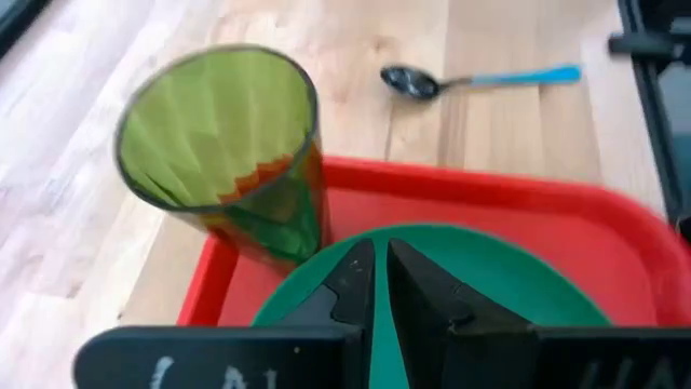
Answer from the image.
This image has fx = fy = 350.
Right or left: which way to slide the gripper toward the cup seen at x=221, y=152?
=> Left, I think.
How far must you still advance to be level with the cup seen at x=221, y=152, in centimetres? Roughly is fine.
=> 10 cm forward.
